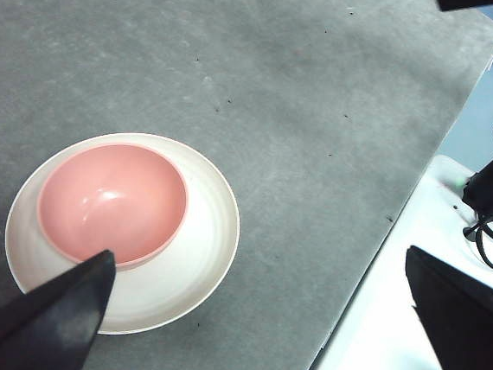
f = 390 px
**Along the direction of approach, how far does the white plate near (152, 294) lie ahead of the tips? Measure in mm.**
It's 184 millimetres.

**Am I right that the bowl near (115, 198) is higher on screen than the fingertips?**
Yes.

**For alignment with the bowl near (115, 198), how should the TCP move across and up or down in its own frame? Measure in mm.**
To center the bowl near (115, 198) on the tool axis, the gripper moves 145 millimetres to the left and 96 millimetres down.

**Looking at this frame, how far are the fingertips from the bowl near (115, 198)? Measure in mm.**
It's 303 millimetres.

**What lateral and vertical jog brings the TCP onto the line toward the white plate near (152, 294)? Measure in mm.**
Adjust 98 millimetres to the left and 161 millimetres down.

